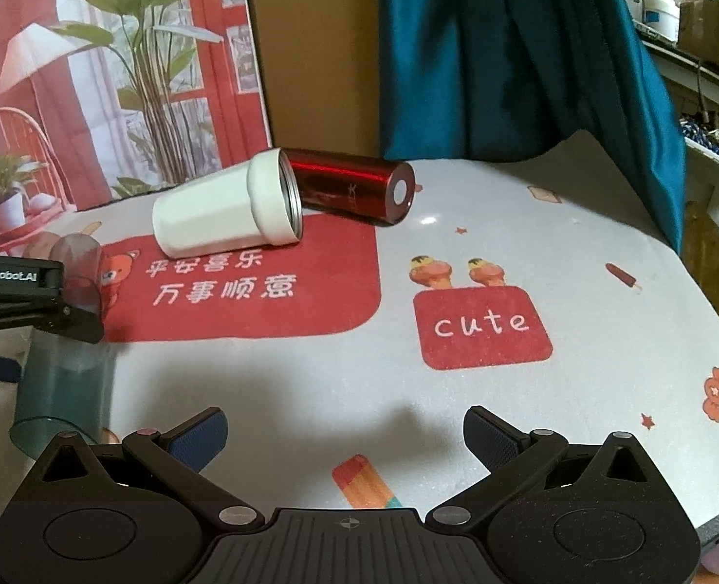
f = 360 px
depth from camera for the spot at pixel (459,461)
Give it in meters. 0.174 m
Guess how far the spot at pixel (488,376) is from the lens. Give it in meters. 0.214 m
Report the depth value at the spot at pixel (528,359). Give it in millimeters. 220 mm
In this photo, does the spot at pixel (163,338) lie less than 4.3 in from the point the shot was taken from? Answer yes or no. No
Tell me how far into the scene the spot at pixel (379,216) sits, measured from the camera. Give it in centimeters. 34.3 cm
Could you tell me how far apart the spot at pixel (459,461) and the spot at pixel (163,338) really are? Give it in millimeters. 232 mm
